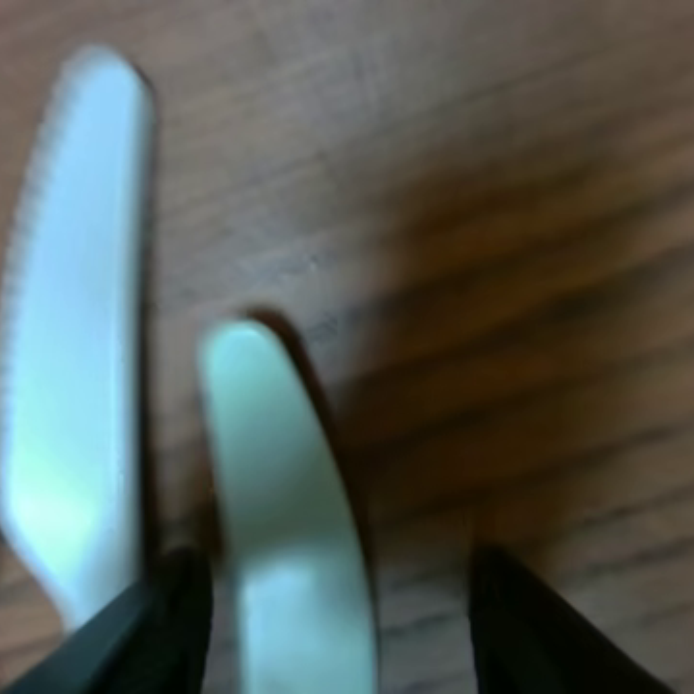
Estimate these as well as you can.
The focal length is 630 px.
**does the gripper need to shift right to line up with the white knife located at [64, 488]**
No.

**How much higher or lower than the tool line is the white knife located at [64, 488], as seen by the wrist camera? Answer in a sentence.**
Moving 0.9 cm up aligns it.

**How much reach is still needed along the approach axis to get level with the white knife located at [64, 488]? Tell me briefly.**
Approx. 0.8 cm.

